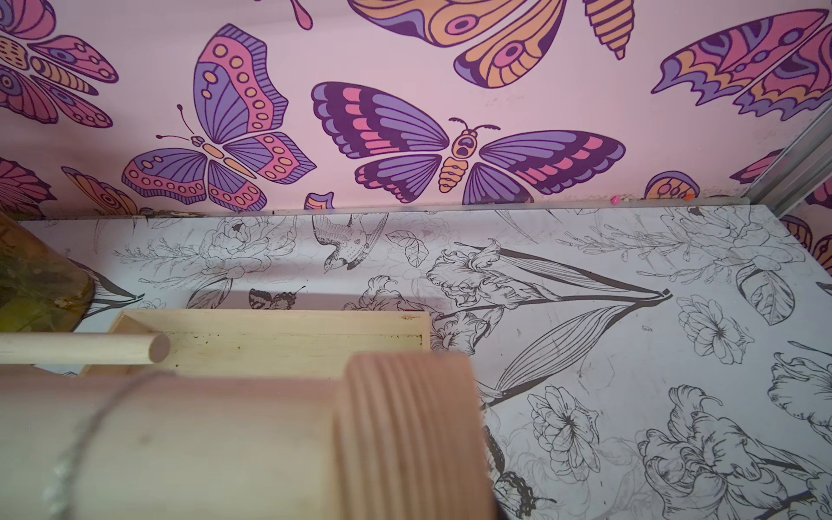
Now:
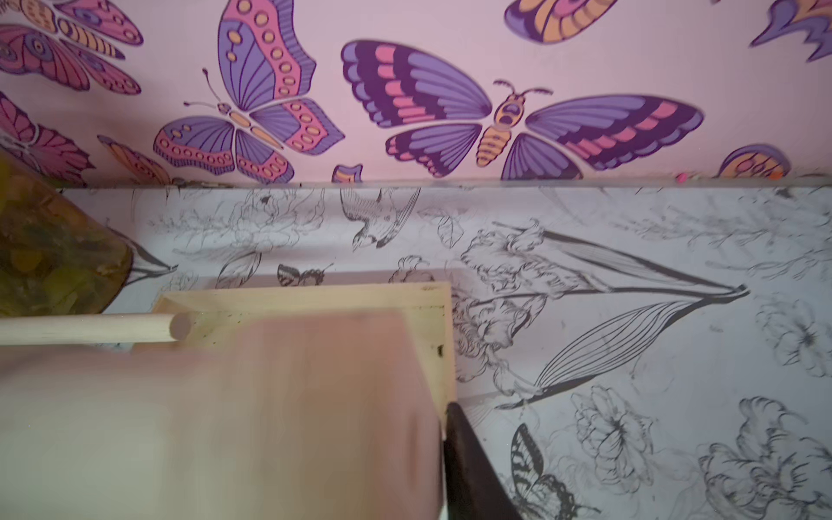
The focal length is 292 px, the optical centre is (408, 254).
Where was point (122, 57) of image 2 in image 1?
[95, 93]
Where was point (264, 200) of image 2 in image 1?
[236, 228]
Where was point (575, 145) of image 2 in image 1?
[523, 173]
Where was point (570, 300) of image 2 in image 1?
[524, 310]
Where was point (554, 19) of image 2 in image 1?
[495, 69]
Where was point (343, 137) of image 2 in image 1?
[315, 167]
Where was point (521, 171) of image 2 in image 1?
[480, 196]
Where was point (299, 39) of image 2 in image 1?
[271, 80]
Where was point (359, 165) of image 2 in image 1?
[330, 193]
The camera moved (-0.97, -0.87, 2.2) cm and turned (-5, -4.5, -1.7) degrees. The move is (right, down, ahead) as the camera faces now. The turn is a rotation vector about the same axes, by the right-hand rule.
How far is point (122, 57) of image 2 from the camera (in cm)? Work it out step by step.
Match in image 1: (95, 93)
Lens distortion: small, but non-square pixels can throw off triangulation
Depth ≈ 33.2 cm
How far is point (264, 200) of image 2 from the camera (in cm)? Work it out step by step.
Match in image 1: (236, 228)
Lens distortion: small
Without the rotation = (236, 228) rotated by (5, 4.5, 1.7) degrees = (265, 199)
Parallax in x = 265 - 264 = 1 px, too small to triangulate
Depth ≈ 41.0 cm
